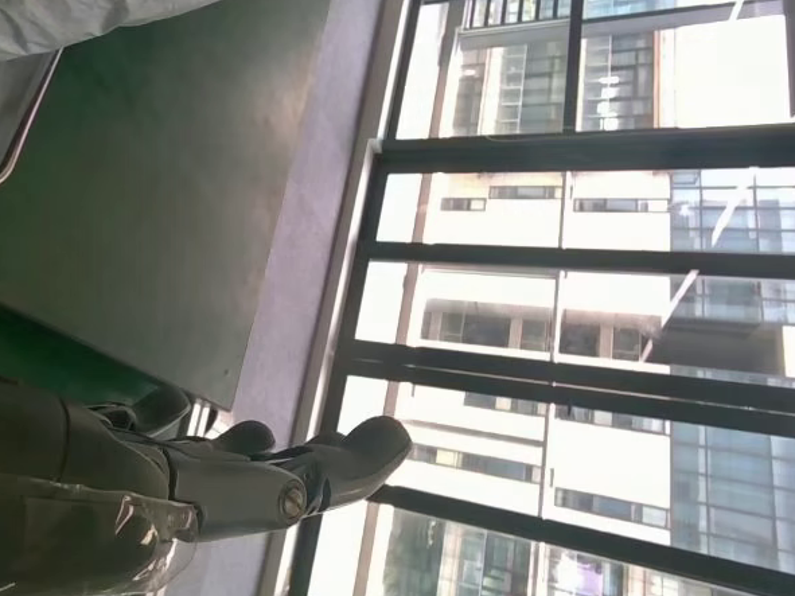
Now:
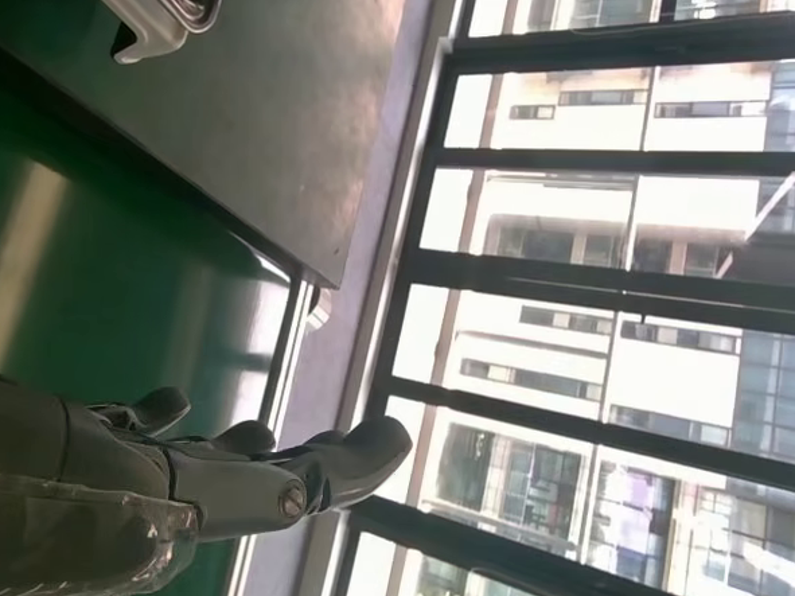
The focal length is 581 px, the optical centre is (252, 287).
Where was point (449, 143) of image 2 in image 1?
[382, 237]
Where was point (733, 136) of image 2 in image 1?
[642, 231]
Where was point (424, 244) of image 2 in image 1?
[359, 335]
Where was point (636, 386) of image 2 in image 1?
[580, 468]
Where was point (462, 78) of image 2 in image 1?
[391, 177]
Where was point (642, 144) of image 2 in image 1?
[560, 241]
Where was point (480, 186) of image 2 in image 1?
[416, 275]
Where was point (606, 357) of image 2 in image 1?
[542, 445]
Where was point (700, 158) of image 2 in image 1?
[614, 250]
